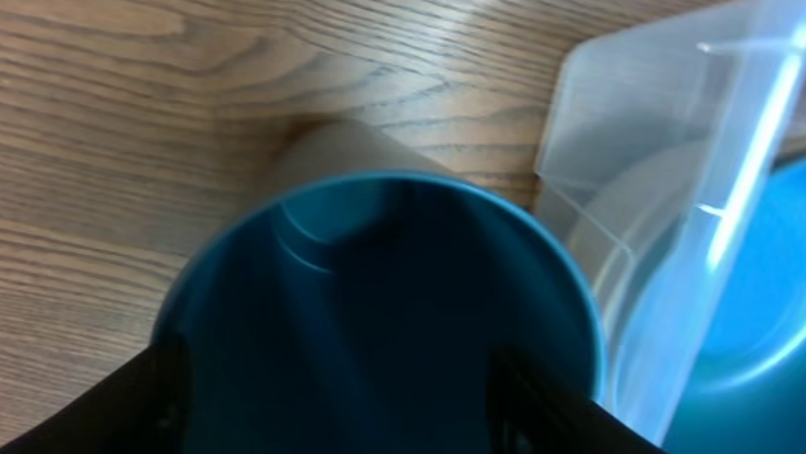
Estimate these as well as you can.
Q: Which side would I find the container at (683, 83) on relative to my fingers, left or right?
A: right
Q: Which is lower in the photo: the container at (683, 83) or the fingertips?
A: the fingertips
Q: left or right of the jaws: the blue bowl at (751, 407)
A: right
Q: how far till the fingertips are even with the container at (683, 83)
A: 0.161 metres
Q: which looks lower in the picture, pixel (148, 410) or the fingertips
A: pixel (148, 410)
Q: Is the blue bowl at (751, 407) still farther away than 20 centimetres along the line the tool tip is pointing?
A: no
